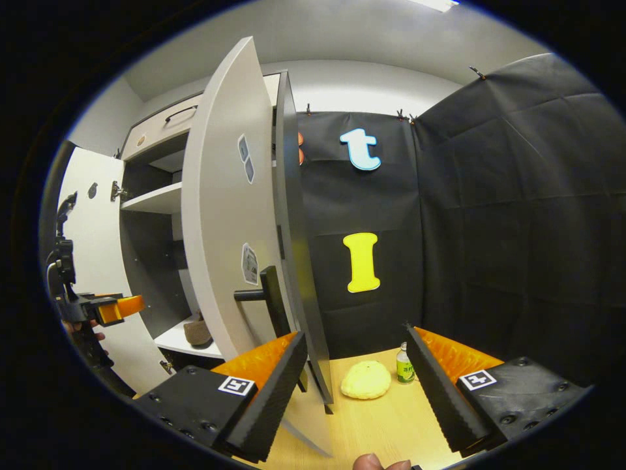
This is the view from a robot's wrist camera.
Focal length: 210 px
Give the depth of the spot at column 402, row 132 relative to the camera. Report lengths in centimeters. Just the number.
102
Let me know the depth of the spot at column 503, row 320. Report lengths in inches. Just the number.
18
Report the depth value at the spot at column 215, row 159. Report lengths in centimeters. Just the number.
15
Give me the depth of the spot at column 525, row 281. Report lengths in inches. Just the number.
15
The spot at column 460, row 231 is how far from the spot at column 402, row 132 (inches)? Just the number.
30
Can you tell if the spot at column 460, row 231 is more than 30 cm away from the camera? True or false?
true
